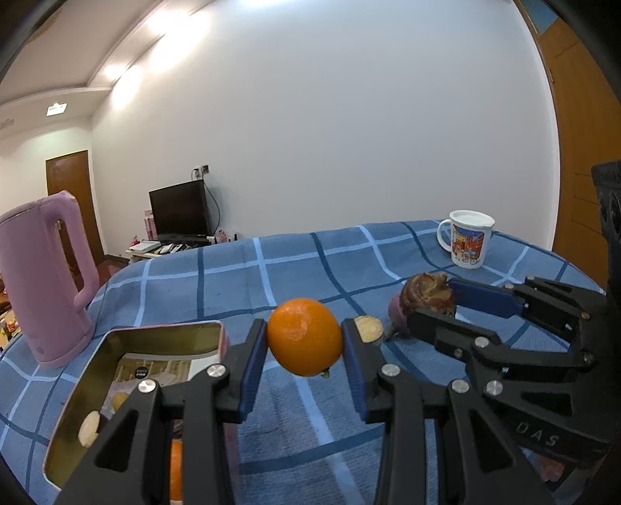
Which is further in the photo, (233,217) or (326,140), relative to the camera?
(233,217)

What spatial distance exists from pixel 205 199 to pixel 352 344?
69.77 inches

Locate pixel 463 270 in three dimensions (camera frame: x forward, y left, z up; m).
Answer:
(0.377, -0.302, -0.010)

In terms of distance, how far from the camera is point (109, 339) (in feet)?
0.615

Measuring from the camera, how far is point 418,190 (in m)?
1.144

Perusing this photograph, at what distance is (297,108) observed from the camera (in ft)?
3.972

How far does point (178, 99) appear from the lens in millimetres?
1483

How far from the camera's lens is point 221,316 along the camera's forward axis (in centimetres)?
29.5

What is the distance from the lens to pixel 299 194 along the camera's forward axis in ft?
4.702

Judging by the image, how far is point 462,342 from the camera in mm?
89

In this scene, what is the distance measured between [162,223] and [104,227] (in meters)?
2.218

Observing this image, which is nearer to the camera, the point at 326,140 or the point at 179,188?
the point at 326,140

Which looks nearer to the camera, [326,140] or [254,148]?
[326,140]

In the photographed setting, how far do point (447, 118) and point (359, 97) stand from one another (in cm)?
49.8

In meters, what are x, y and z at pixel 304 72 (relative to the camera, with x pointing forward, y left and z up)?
(1.090, -0.003, 1.173)

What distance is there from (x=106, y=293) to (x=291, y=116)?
4.478 feet

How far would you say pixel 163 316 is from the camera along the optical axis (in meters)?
0.291
